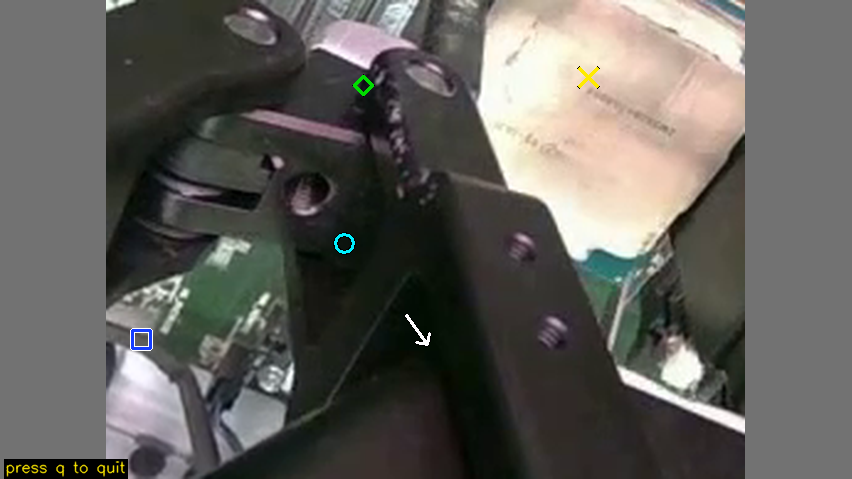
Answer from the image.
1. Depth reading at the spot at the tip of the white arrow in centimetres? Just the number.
8.7
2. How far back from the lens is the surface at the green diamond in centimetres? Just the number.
11.9
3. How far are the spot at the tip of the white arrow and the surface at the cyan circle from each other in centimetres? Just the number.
2.9
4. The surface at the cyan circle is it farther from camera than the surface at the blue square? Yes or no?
no
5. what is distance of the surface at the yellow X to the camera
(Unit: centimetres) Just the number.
14.2
